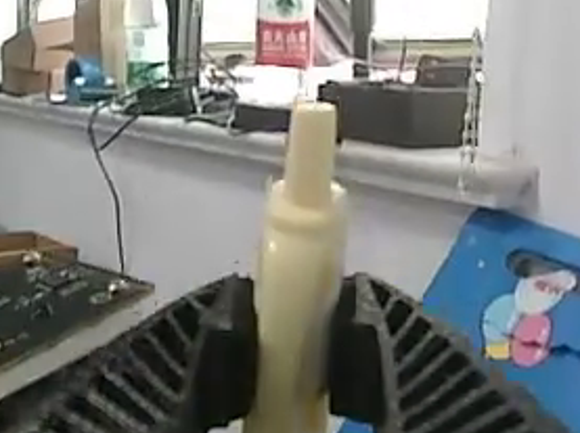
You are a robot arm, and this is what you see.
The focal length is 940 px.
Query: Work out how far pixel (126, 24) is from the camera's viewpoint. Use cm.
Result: approx. 141.9 centimeters
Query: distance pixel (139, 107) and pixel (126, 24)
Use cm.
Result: approx. 23.1 centimeters
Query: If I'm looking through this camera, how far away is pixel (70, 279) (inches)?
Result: approx. 7.5 inches
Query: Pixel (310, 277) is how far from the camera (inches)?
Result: approx. 4.7 inches
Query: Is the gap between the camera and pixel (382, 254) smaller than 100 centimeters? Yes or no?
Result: yes
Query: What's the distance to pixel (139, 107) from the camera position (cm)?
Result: approx. 124.7 centimeters
